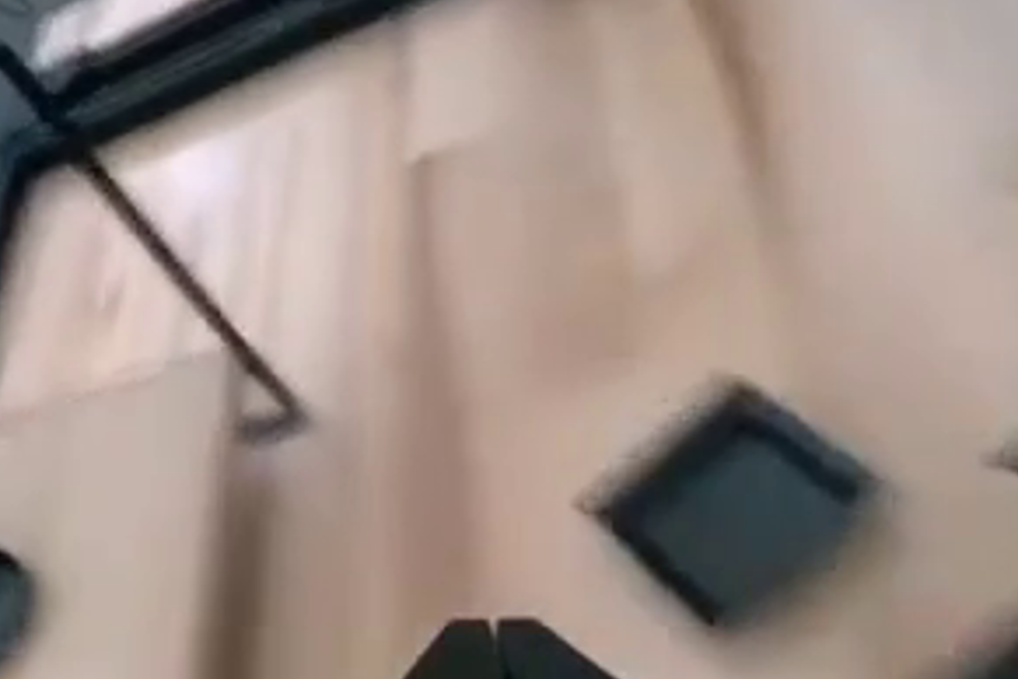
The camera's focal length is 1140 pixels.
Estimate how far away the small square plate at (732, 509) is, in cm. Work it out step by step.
Real span ~ 6.1 cm
Edges: (660, 580), (811, 429)
Apparent span = sqrt((811 - 660)**2 + (580 - 429)**2) = 214 px
Distance from the camera = focal length * real span / apparent span = 1140 * 6.1 / 214 = 32.5 cm
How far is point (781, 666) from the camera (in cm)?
30.7
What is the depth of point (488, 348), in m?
0.423
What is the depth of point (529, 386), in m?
0.403
